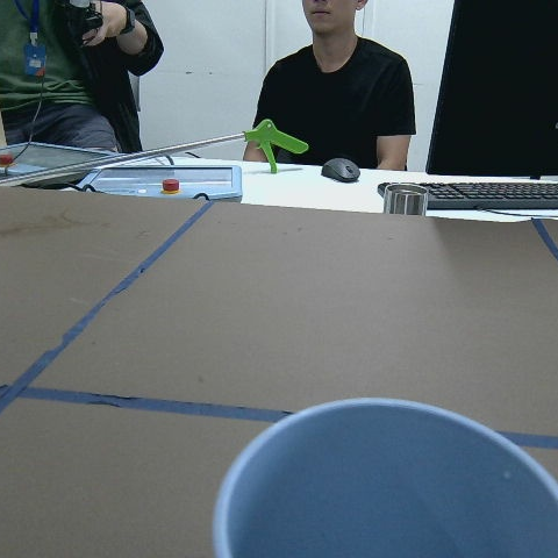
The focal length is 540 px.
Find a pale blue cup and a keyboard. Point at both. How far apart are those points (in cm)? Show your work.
Pale blue cup: pixel (351, 477), depth ≈ 15.4 cm
Keyboard: pixel (444, 194), depth ≈ 107.4 cm
Gap across the image ≈ 32.0 cm
Depth gap = 107.4 - 15.4 = 92.0 cm
Distance = √(gap across the image² + depth gap²) = √(32.0² + 92.0²) = 97.4 cm
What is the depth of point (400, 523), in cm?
15.9
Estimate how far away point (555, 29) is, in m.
0.661
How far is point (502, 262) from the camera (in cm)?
54.1
